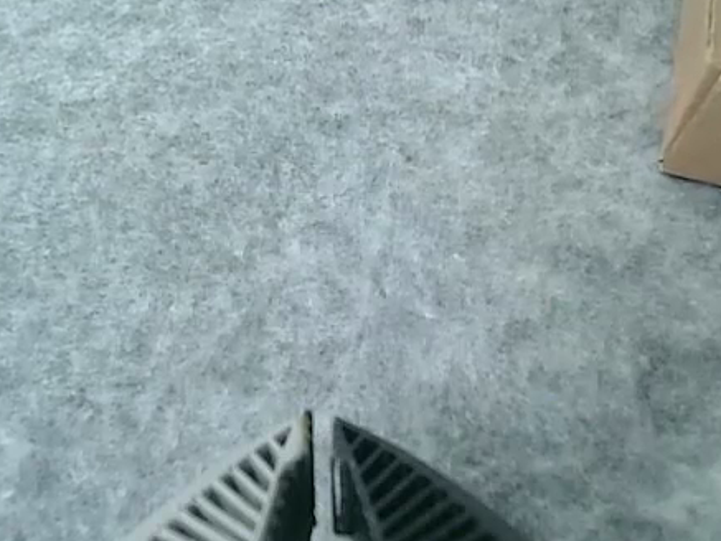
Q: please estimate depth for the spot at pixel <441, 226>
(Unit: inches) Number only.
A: 8.0
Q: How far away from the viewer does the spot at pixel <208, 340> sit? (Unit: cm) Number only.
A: 19.4
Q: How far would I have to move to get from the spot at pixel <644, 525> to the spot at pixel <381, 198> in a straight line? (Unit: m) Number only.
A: 0.108
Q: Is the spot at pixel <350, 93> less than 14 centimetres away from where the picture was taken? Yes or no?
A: No
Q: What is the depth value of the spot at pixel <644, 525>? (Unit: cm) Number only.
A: 16.5
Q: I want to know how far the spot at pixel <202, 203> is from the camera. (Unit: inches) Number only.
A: 8.4
